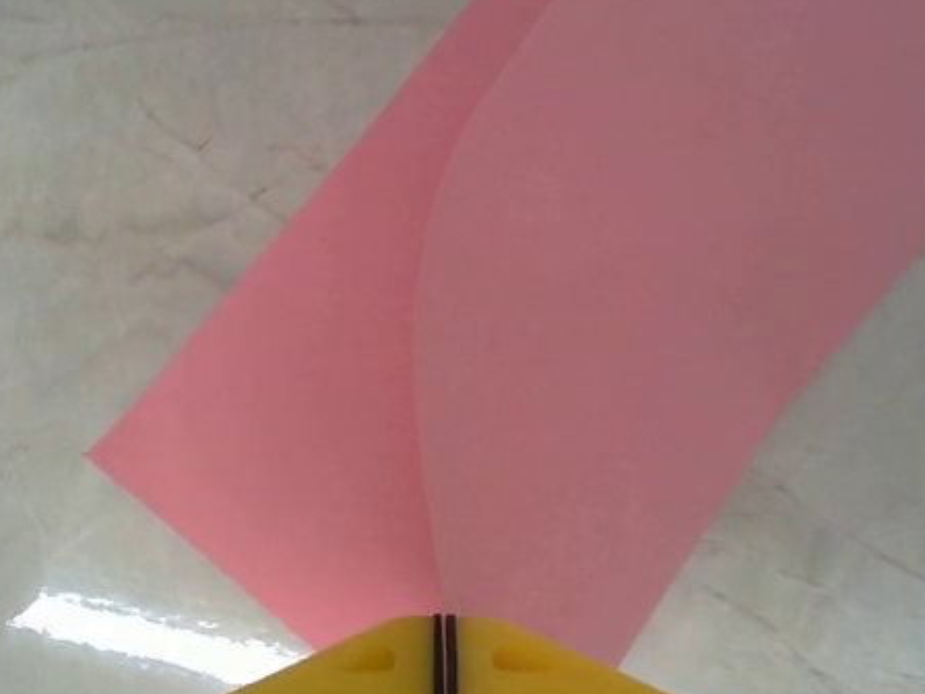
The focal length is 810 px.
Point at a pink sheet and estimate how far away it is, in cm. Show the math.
Pixel: (496, 379)
Endpoints: (446, 35), (828, 353)
Apparent span = √((828 - 446)² + (353 - 35)²) = 497 px
Real span ≈ 9.5 cm
Distance from the camera = focal length · real span / apparent span = 810 · 9.5 / 497 = 15.5 cm
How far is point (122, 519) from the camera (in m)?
0.161
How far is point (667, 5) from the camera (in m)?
0.154
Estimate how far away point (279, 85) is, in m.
0.158
